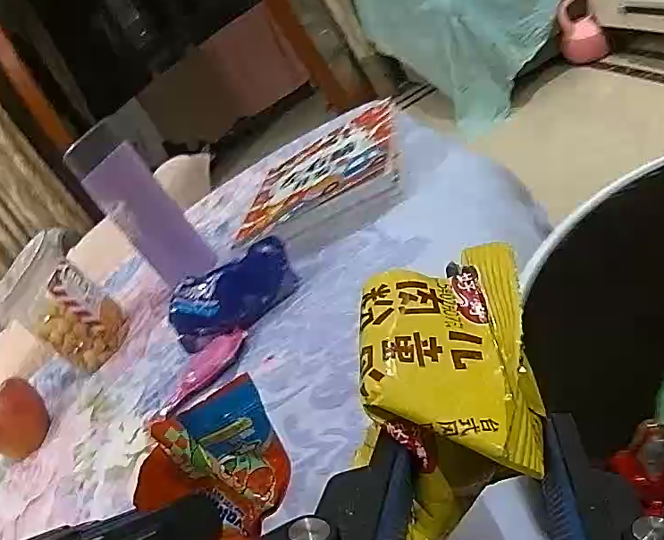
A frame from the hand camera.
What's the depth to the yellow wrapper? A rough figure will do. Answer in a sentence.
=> The yellow wrapper sits about 0.1m away.
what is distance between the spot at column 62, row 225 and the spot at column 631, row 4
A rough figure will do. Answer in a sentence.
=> They're about 2.8m apart.
